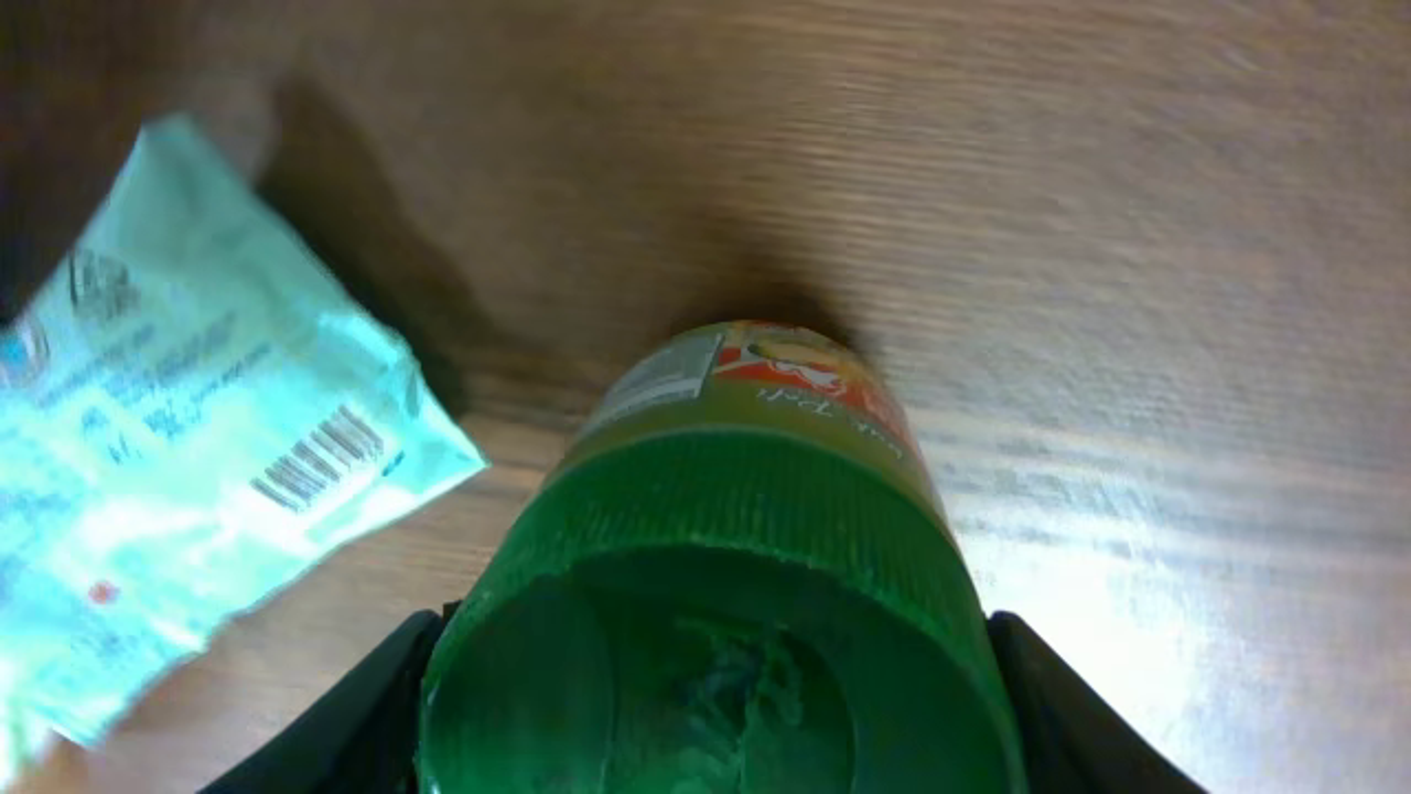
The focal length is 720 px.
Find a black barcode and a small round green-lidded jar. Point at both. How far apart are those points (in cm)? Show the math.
Black barcode: pixel (336, 453), depth ~ 13.8 cm
Small round green-lidded jar: pixel (697, 506), depth ~ 6.7 cm
Offset across the image ~ 7.0 cm
Depth offset = 13.8 - 6.7 = 7.1 cm
Total distance = sqrt(offset across the image**2 + depth offset**2) = sqrt(7.0**2 + 7.1**2) = 10.0 cm
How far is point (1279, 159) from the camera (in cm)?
13.0
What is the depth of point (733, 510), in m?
0.066
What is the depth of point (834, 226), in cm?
14.1
